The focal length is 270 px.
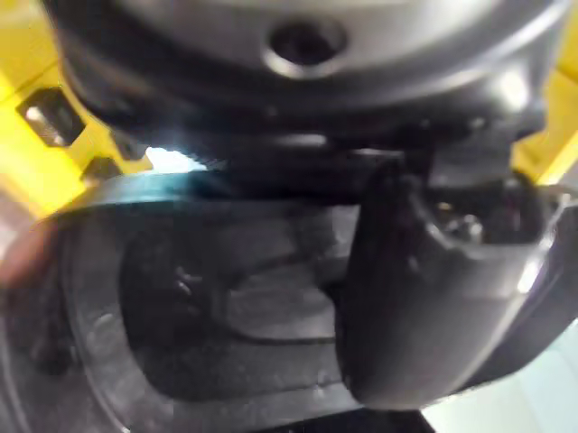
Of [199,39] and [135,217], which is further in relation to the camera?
[135,217]

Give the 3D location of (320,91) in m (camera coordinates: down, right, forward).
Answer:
(-0.027, 0.004, 0.052)

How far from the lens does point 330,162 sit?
0.074 metres

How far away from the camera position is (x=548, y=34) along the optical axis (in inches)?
1.92

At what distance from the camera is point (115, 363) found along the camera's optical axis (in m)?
0.099

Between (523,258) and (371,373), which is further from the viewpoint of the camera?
(371,373)

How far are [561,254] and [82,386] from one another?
0.204 meters

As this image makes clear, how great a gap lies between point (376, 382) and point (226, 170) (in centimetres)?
6.5

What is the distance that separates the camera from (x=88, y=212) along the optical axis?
2.70 inches

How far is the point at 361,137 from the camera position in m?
0.061

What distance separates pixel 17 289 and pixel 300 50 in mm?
85

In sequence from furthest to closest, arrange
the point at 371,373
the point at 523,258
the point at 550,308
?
the point at 550,308 > the point at 371,373 > the point at 523,258

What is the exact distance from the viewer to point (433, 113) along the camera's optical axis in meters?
0.049

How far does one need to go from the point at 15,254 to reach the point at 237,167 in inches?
2.46

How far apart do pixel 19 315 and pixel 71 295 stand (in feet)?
0.044

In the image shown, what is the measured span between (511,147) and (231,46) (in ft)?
0.169

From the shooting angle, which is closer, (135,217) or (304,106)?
(304,106)

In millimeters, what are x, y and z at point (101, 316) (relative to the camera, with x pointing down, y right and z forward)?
(29, -67, 90)

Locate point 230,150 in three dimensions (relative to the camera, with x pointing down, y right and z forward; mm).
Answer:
(-18, -16, 61)

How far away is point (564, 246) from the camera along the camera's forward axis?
125 mm

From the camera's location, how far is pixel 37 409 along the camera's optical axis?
71 millimetres

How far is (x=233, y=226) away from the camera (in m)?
0.082

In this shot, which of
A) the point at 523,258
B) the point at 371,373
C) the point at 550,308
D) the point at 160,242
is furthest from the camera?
the point at 550,308
